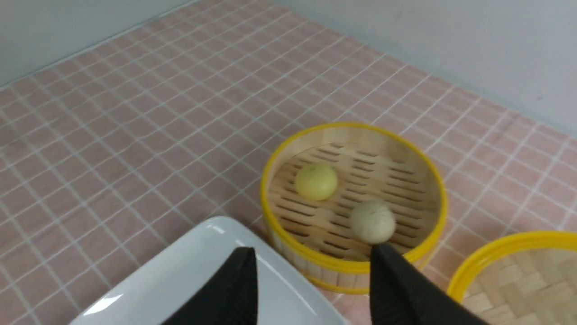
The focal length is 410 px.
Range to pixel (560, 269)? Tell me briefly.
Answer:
The z-distance from the camera to pixel (560, 269) is 17.4 inches.
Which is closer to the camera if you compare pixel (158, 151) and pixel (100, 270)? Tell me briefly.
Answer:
Comparing how far pixel (158, 151) and pixel (100, 270) are from the camera, the nearer is pixel (100, 270).
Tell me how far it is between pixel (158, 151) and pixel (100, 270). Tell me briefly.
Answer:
Between pixel (158, 151) and pixel (100, 270), the distance is 8.0 inches.
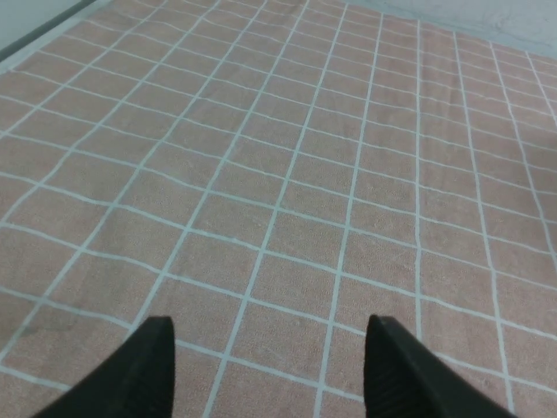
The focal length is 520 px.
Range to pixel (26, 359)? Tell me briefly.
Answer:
The z-distance from the camera to pixel (26, 359) is 8.5 inches.
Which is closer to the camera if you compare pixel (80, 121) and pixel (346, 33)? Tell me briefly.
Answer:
Comparing how far pixel (80, 121) and pixel (346, 33) are from the camera, the nearer is pixel (80, 121).
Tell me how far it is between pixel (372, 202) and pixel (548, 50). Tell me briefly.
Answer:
Between pixel (372, 202) and pixel (548, 50), the distance is 19.8 inches.
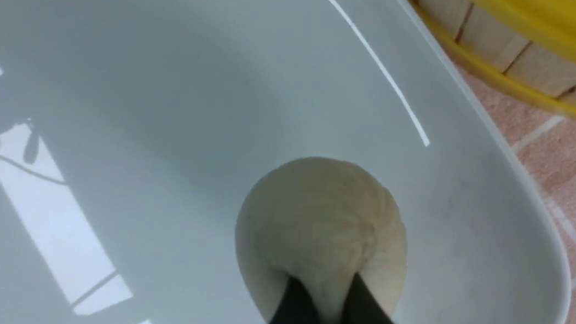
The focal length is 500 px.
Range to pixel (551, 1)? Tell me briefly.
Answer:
The z-distance from the camera to pixel (551, 1) is 4.6 inches.
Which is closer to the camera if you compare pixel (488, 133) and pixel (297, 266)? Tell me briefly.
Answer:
Comparing how far pixel (488, 133) and pixel (297, 266) are from the camera, the nearer is pixel (297, 266).
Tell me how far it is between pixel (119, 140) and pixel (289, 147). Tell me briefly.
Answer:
Between pixel (119, 140) and pixel (289, 147), the distance is 2.8 inches.
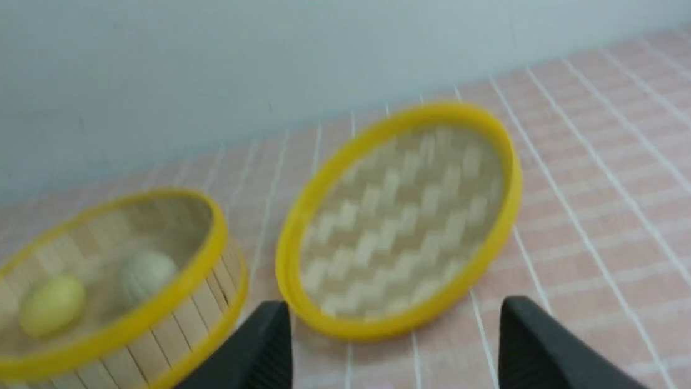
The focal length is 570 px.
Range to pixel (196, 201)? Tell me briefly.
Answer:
The z-distance from the camera to pixel (196, 201) is 22.0 inches.
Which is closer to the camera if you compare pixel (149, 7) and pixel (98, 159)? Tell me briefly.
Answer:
Comparing how far pixel (149, 7) and pixel (98, 159) are from the camera, the nearer is pixel (149, 7).
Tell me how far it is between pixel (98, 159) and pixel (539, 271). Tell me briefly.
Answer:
Between pixel (98, 159) and pixel (539, 271), the distance is 26.4 inches.
